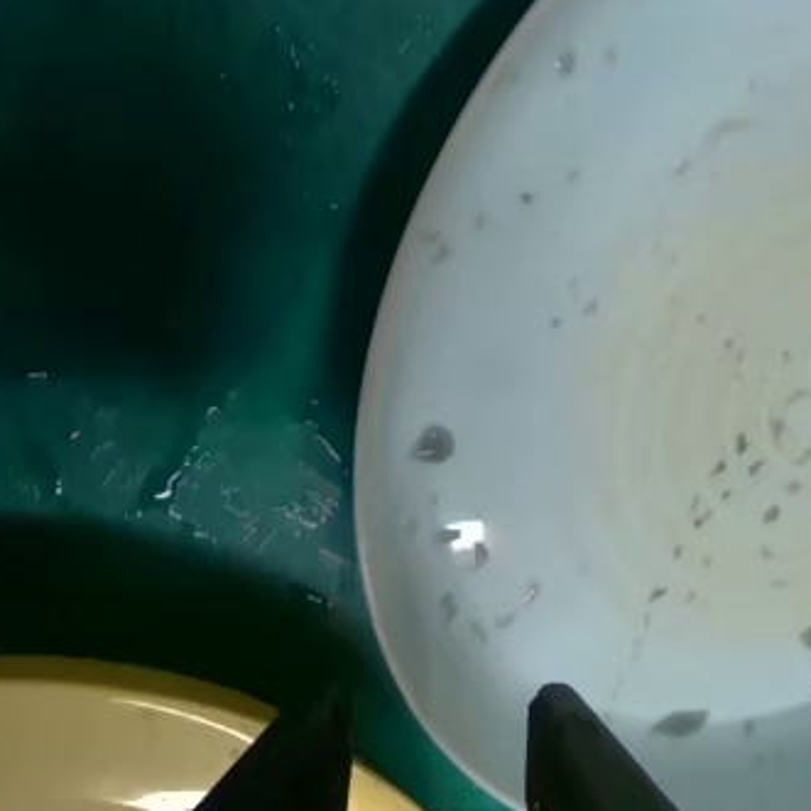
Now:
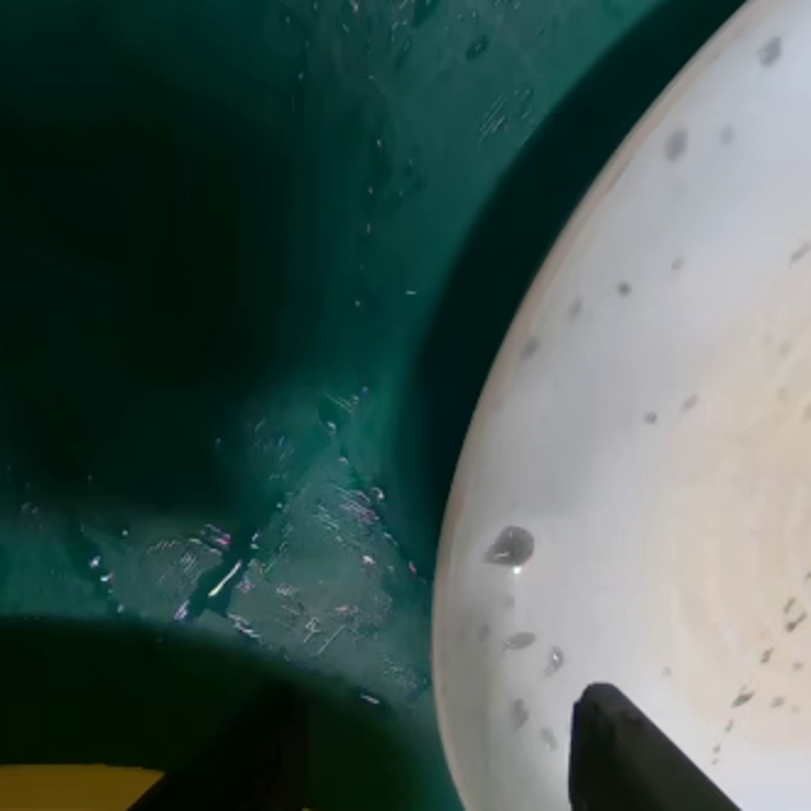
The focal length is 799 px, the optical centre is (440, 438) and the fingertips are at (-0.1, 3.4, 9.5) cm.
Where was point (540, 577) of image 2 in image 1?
[462, 474]
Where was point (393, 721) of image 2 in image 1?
[332, 616]
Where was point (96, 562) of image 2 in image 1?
[45, 458]
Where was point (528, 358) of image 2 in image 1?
[439, 264]
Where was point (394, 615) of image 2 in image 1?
[329, 512]
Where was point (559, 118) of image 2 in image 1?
[460, 40]
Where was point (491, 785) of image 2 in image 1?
[425, 673]
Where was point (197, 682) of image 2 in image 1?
[145, 578]
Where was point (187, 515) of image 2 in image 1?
[130, 414]
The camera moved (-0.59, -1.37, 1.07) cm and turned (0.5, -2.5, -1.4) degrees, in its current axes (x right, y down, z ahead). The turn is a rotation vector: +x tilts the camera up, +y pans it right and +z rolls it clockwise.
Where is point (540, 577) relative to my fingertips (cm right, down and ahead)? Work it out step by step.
Same point in image 1: (462, 474)
Lens distortion: small
Without the rotation = (462, 474) rotated by (-0.5, 2.5, 1.4) degrees = (496, 482)
Disparity in y = 482 - 577 = -95 px
Pixels from centre = 482 - 438 = 44 px
Depth = (focal length * move down - pixels from centre * move ahead) / disparity = (799 * (-1.37) - 44 * 1.07) / (-95) = (-1094.63 - 47.08) / (-95) = -1141.71 / (-95) = 12.0 cm
Right of the camera = (x - centre x) * depth / focal length = (540 - 440) * 12.0 / 799 = 1.5 cm
Down from the camera = (y - centre y) * depth / focal length = (577 - 438) * 12.0 / 799 = 2.1 cm
From the fingertips = (right, down, depth) - fingertips = (1.5, 2.1, 12.0) - (-0.1, 3.4, 9.5) = (1.6, -1.3, 2.5) cm
If I closed now, would that point be between the fingertips? no
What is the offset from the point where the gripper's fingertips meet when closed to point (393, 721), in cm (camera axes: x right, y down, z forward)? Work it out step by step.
Same point in image 1: (332, 616)
Lens distortion: small
Without the rotation = (332, 616) rotated by (-0.5, 2.5, 1.4) degrees = (363, 620)
Disparity in y = 620 - 721 = -101 px
Pixels from centre = 620 - 438 = 182 px
Depth = (focal length * move down - pixels from centre * move ahead) / disparity = (799 * (-1.37) - 182 * 1.07) / (-101) = (-1094.63 - 194.74) / (-101) = -1289.37 / (-101) = 12.8 cm
Right of the camera = (x - centre x) * depth / focal length = (393 - 440) * 12.8 / 799 = -0.8 cm
Down from the camera = (y - centre y) * depth / focal length = (721 - 438) * 12.8 / 799 = 4.5 cm
From the fingertips = (right, down, depth) - fingertips = (-0.8, 4.5, 12.8) - (-0.1, 3.4, 9.5) = (-0.7, 1.1, 3.3) cm
If I closed now, would that point be between the fingertips? no
